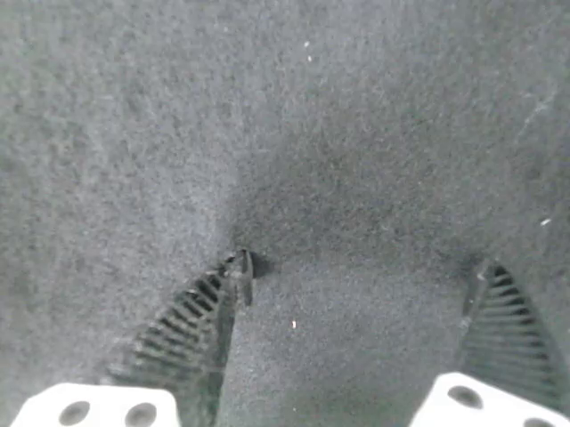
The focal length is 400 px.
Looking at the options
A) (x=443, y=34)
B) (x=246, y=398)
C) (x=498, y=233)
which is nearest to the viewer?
(x=443, y=34)

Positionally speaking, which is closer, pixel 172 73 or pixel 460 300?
pixel 172 73

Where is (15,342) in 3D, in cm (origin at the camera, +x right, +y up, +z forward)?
(-8.5, -4.3, 13.0)

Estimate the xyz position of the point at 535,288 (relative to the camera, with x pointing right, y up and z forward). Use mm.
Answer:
(79, -25, 127)

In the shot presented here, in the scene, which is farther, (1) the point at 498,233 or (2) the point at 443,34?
(1) the point at 498,233

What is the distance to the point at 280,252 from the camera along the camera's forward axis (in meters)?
0.120

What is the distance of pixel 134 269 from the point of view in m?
0.121

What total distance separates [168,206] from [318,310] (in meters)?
0.056

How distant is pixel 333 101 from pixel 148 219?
60mm

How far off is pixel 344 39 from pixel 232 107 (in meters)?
0.032

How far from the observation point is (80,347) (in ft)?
0.429

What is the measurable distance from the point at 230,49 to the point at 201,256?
0.190 ft

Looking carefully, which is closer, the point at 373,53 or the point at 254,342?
the point at 373,53

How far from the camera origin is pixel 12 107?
102mm

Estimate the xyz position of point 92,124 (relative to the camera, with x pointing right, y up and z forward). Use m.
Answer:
(-0.048, 0.021, 0.104)

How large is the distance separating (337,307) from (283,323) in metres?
0.018

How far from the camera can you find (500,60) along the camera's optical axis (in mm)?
101

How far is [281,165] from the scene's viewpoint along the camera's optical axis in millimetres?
110

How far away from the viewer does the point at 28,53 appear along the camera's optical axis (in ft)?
0.321

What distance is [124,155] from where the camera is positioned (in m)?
0.108

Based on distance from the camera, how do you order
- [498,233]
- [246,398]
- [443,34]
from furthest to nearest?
[246,398] > [498,233] > [443,34]

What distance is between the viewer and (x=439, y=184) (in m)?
0.113

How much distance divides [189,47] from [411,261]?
0.281 ft
